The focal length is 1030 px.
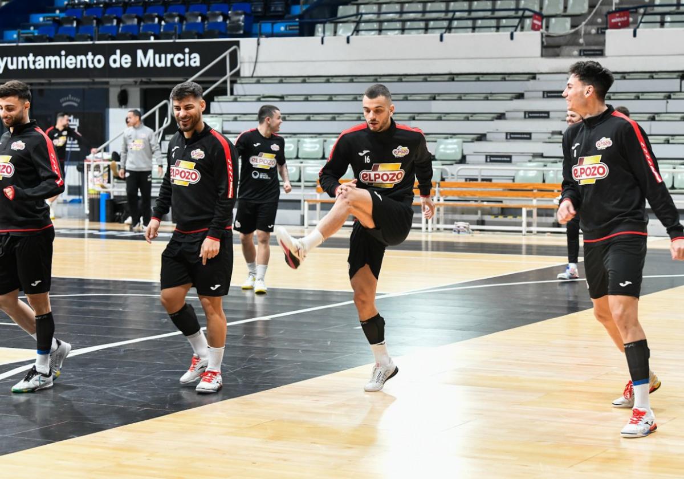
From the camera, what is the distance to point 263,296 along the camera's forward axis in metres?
10.5

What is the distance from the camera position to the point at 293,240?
5738 millimetres

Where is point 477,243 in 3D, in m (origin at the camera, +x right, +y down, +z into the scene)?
(2.24, 0.06, 17.05)

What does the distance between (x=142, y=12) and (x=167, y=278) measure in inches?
929

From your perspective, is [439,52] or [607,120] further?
[439,52]

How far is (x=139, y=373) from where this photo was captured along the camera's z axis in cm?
645

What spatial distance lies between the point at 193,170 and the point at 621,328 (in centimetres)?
262

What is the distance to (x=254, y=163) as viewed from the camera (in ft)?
35.2

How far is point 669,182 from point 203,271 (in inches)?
564

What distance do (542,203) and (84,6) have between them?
1639 centimetres

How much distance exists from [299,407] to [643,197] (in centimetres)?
210

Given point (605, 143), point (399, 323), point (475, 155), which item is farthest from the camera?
point (475, 155)

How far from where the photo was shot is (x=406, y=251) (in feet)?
50.5

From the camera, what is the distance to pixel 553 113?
2175cm

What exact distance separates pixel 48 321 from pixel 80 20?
23.3 m

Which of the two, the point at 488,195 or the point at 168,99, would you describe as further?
the point at 168,99

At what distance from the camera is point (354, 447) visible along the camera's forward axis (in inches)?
187

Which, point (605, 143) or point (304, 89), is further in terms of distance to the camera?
point (304, 89)

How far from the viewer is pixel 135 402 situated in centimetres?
561

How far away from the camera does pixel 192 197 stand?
6113mm

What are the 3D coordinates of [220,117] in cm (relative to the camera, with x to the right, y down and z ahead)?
(-280, -280, 2367)

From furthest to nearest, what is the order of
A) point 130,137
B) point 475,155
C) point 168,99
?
point 168,99, point 475,155, point 130,137

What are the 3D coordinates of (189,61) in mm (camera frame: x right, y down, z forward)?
(-3726, -4339, 25125)
